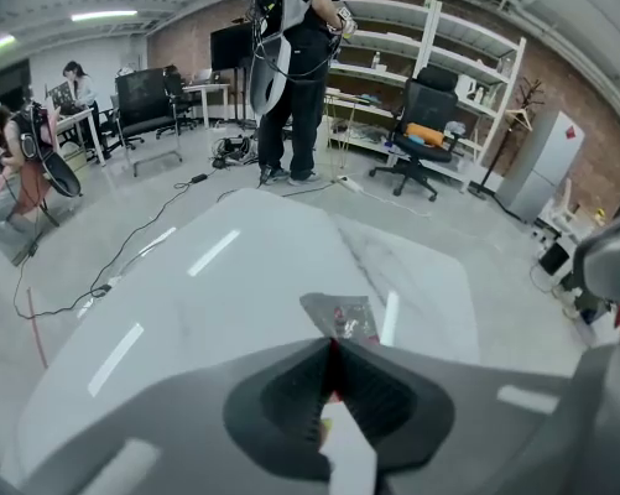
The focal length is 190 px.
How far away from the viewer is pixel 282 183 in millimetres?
1360

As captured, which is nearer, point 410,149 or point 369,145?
point 410,149

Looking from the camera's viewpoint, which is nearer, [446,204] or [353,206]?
[353,206]

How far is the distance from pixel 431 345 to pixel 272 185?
1357 mm

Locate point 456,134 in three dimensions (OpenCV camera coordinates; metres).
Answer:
(1.181, -0.949, 1.121)

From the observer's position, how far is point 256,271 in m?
0.250

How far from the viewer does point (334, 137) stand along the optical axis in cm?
215.3

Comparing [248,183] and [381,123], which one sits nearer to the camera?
[248,183]

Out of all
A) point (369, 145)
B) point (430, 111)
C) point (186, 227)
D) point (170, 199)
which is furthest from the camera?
point (369, 145)

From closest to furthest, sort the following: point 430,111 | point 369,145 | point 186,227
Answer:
point 186,227
point 430,111
point 369,145

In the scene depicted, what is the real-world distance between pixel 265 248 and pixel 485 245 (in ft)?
5.414

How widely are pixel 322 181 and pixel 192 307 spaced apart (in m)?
1.413

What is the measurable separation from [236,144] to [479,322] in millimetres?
2377

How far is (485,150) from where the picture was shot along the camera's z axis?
1.408 meters

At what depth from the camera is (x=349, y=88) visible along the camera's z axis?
2.067 meters

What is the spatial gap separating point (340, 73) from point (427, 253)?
2896mm

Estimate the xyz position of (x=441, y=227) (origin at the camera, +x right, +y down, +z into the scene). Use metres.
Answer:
(0.968, -0.153, 1.183)

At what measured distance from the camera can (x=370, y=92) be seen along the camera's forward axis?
200.2 cm

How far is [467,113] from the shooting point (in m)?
1.638

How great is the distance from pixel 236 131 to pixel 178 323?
3.136 meters

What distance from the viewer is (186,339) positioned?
0.176 meters

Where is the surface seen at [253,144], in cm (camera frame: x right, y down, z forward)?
(-59.8, -105.1, 174.8)

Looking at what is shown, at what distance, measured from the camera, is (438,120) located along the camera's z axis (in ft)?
4.291
